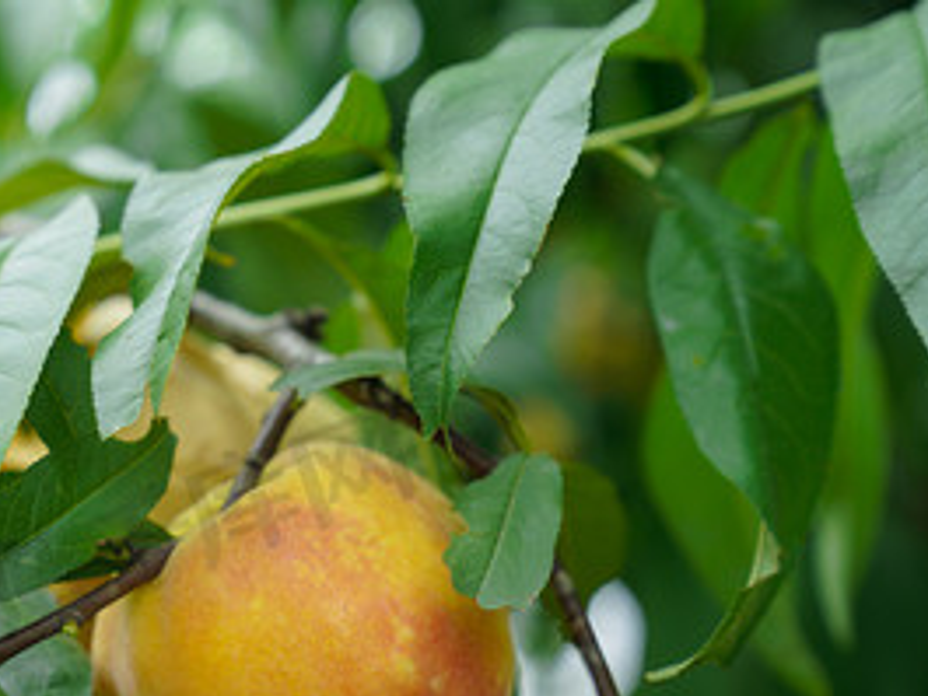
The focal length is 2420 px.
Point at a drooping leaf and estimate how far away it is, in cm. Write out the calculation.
Pixel: (849, 271)
Edges: (793, 110), (849, 641)
Size in pixels = sqrt((849 - 793)**2 + (641 - 110)**2) = 534 px
Actual size ~ 11.7 cm
Distance = focal length * actual size / size in pixels = 2420 * 11.7 / 534 = 53.0 cm
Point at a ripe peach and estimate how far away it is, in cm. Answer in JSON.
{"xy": [309, 655], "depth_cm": 41.6}
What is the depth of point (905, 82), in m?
0.427
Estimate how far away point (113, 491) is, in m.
0.408
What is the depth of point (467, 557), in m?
0.407
